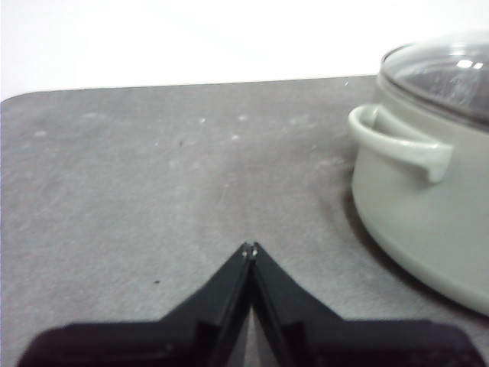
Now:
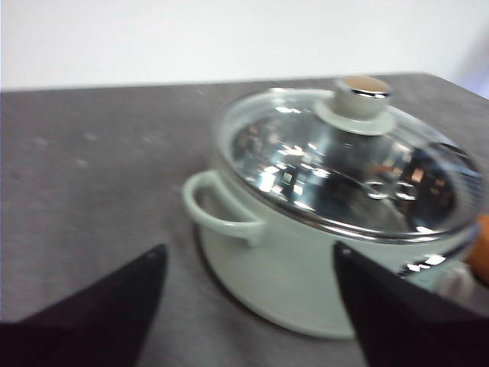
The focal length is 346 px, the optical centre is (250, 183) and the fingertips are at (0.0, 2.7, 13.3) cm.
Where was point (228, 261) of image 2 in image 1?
[391, 211]
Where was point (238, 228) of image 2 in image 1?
[417, 150]
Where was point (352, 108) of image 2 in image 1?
out of view
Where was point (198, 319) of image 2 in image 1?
[352, 282]
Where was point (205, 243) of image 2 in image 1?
[359, 200]
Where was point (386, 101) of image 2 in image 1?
out of view
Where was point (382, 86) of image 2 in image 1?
out of view
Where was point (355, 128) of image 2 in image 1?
out of view
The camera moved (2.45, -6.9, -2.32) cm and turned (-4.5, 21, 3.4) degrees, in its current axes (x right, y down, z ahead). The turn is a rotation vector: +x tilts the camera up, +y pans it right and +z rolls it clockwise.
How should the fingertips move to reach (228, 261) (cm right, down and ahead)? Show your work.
Same point in image 1: (391, 211)
Lens distortion: small
With the camera's turn undone = (391, 211) rotated by (4.5, -21, -3.4) degrees = (257, 178)
Shift in y = 178 - 261 = -83 px
Pixels from centre = 178 - 183 = -5 px
Depth = (focal length × move down - pixels from centre × move ahead) / shift = (346 × (-6.9) - (-5) × (-2.32)) / (-83) = (-2387.4 - 11.6) / (-83) = -2399 / (-83) = 28.9 cm
Right of the camera = (x - centre x) × depth / focal length = (228 - 250) × 28.9 / 346 = -1.8 cm
Down from the camera = (y - centre y) × depth / focal length = (261 - 183) × 28.9 / 346 = 6.5 cm
Offset = (right, down, depth) - fingertips = (-1.8, 6.5, 28.9) - (0.0, 2.7, 13.3) = (-1.8, 3.8, 15.6) cm
Is that point where the fingertips would close? no
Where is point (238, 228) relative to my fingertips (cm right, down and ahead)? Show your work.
Same point in image 1: (417, 150)
Lens distortion: small
With the camera's turn undone = (417, 150) rotated by (4.5, -21, -3.4) degrees = (277, 121)
Shift in y = 121 - 228 = -107 px
Pixels from centre = 121 - 183 = -62 px
Depth = (focal length × move down - pixels from centre × move ahead) / shift = (346 × (-6.9) - (-62) × (-2.32)) / (-107) = (-2387.4 - 143.84) / (-107) = -2531.24 / (-107) = 23.7 cm
Right of the camera = (x - centre x) × depth / focal length = (238 - 250) × 23.7 / 346 = -0.8 cm
Down from the camera = (y - centre y) × depth / focal length = (228 - 183) × 23.7 / 346 = 3.1 cm
Offset = (right, down, depth) - fingertips = (-0.8, 3.1, 23.7) - (0.0, 2.7, 13.3) = (-0.8, 0.4, 10.4) cm
Is that point where the fingertips would close? no
